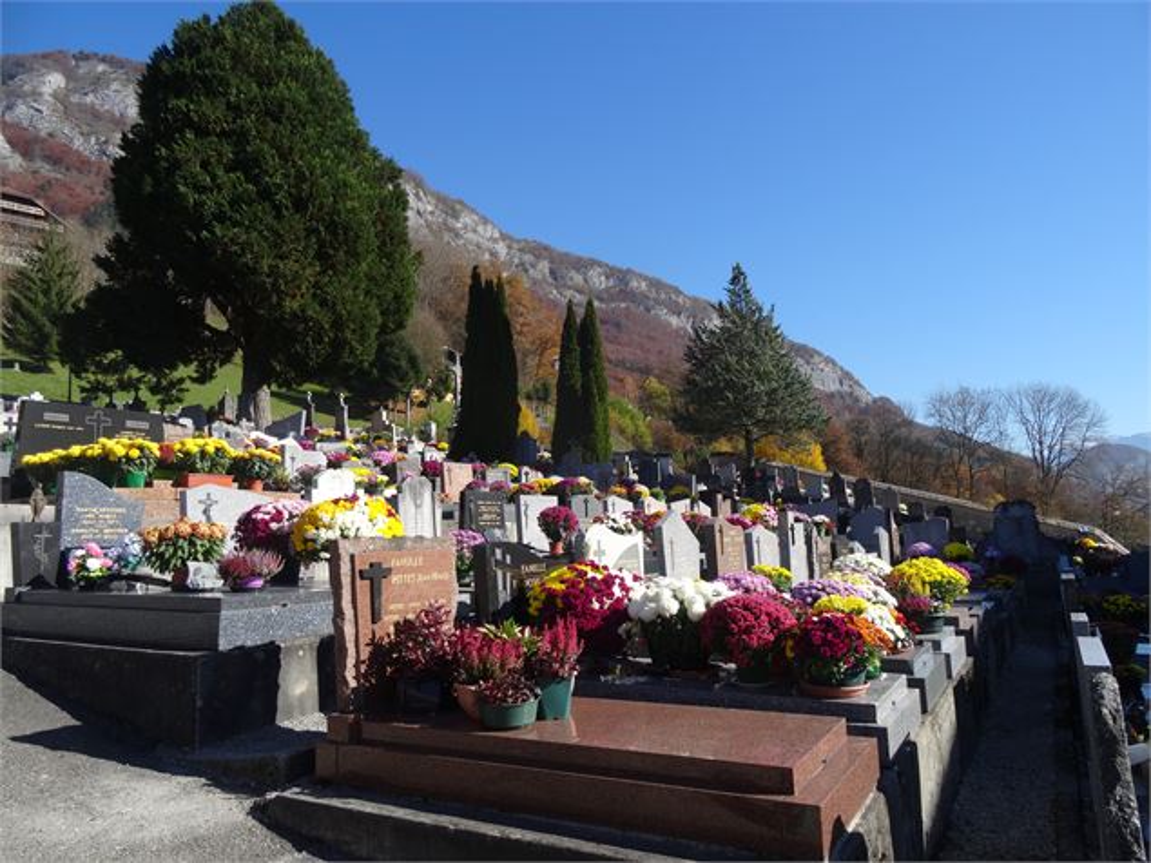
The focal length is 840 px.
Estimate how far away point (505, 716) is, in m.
4.930
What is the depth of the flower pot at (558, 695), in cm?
514.1
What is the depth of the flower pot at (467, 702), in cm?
507.0
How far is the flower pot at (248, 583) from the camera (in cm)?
749.4
